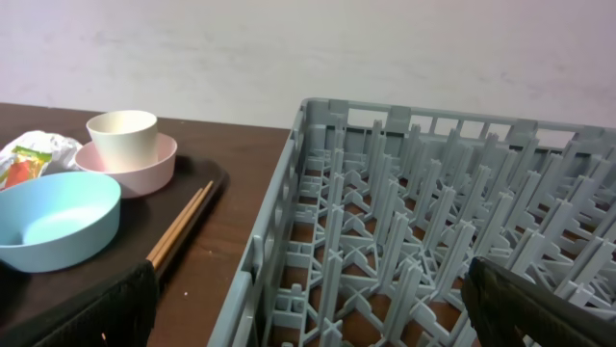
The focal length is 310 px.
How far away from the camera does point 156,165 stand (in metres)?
0.36

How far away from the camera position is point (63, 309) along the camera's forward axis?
2.48 inches

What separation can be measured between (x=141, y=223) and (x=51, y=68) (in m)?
0.48

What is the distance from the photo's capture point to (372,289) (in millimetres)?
283

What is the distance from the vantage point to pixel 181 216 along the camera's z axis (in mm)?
351

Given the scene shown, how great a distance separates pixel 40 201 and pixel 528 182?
515mm

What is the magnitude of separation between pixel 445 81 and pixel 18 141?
0.64 m

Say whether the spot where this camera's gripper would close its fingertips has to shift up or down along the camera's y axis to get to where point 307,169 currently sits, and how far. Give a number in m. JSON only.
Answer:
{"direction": "up", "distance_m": 0.039}

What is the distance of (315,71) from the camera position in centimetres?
56.4

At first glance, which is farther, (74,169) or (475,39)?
(475,39)

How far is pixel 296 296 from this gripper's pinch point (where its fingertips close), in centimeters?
19.2

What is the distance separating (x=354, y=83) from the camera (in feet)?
1.86

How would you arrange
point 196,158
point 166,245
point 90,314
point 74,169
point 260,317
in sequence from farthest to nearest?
point 196,158, point 74,169, point 166,245, point 260,317, point 90,314

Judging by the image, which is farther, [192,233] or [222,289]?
[192,233]

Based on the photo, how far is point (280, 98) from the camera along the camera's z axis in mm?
594

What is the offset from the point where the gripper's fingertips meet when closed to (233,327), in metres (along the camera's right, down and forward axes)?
(-0.035, 0.042, 0.059)

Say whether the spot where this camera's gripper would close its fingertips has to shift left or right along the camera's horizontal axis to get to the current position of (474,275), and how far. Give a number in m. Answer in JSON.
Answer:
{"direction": "right", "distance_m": 0.049}

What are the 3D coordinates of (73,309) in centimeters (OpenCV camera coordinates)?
(-4.7, 2.8, 6.3)

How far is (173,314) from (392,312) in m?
0.18

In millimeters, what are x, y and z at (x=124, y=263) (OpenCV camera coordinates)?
(-174, 88, 298)

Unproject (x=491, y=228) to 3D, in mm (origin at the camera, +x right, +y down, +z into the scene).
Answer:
(182, 55, 303)

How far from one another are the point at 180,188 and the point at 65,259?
0.503ft

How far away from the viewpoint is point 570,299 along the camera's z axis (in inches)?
10.51

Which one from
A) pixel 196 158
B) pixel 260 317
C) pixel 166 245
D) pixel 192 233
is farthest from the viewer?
pixel 196 158

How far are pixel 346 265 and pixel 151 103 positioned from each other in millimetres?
521

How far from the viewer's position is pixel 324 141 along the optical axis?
1.655ft

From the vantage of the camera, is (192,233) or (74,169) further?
(74,169)
